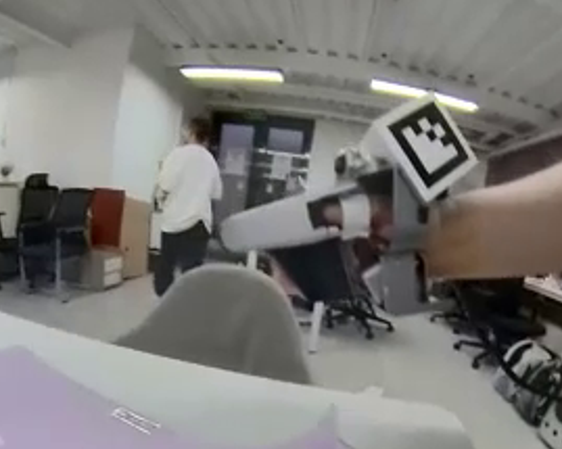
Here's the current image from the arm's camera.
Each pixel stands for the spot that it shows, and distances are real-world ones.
As the crow flies, point column 283, row 120 to point column 494, row 324 is 4.4 metres.
For point column 320, row 312 versus point column 128, row 155, closer to the camera is point column 320, row 312.
Seen from the camera, of point column 487, row 143 and point column 312, row 228 the further one is point column 487, row 143.
From the lens, point column 494, row 324 is about 2.1 metres away.
The camera's distance to point column 274, row 69 comes out to 3.5 metres.
